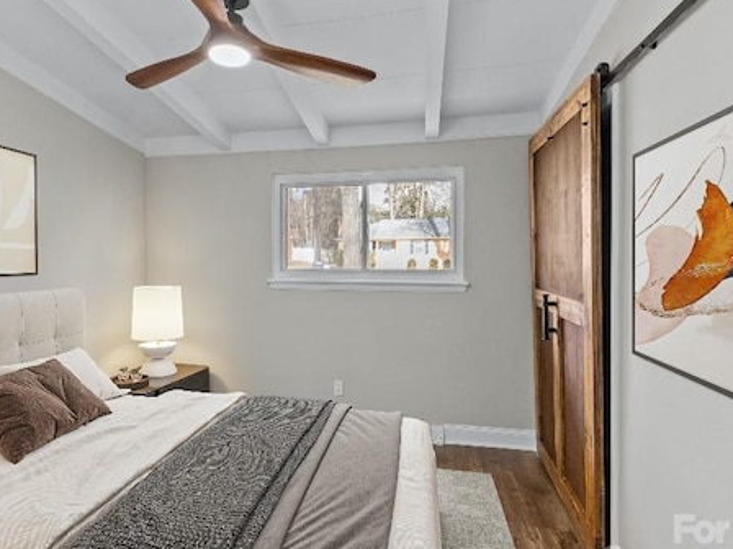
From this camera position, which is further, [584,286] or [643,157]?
[584,286]

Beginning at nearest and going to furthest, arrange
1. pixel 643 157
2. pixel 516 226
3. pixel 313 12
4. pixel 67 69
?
1. pixel 643 157
2. pixel 313 12
3. pixel 67 69
4. pixel 516 226

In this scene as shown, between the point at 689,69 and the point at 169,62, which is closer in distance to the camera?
the point at 689,69

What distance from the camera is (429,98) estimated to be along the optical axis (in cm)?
311

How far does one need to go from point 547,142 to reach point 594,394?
1.63 metres

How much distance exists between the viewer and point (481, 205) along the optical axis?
12.4 feet

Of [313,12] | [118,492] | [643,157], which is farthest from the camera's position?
[313,12]

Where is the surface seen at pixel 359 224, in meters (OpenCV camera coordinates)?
(-0.08, -0.43, 4.02)

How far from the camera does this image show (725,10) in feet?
4.68

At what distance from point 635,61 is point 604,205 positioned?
0.62 m

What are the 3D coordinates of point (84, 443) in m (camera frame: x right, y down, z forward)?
(-1.26, 0.75, 2.02)

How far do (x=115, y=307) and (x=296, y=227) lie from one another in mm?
1627

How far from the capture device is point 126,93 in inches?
127

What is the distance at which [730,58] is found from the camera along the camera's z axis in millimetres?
1416

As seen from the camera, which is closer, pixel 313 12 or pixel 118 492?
pixel 118 492

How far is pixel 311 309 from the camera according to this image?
3974mm

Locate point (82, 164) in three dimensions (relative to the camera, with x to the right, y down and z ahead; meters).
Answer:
(-2.08, -0.81, 3.26)

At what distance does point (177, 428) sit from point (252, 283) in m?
1.91

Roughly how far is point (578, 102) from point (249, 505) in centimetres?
229

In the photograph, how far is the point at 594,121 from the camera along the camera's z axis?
224cm

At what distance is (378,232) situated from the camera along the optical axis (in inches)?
158

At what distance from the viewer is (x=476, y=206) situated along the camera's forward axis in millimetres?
3789

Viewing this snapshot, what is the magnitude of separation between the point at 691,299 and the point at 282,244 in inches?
119
